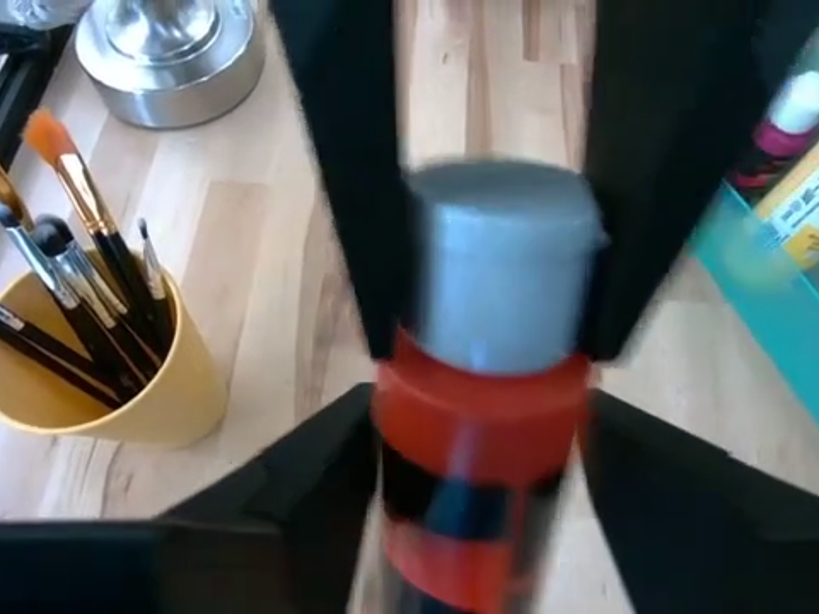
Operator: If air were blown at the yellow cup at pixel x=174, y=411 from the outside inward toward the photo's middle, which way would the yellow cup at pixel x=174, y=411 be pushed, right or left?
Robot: right
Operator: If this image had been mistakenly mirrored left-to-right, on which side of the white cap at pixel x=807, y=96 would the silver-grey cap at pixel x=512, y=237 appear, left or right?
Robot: right
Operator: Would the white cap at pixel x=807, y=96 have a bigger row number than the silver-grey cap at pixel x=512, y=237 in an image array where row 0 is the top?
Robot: no
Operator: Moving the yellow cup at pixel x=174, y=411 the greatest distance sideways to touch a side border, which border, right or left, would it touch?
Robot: right
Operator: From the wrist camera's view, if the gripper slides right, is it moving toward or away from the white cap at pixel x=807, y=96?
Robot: toward
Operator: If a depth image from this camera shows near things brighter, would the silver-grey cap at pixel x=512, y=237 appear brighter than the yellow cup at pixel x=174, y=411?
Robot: yes
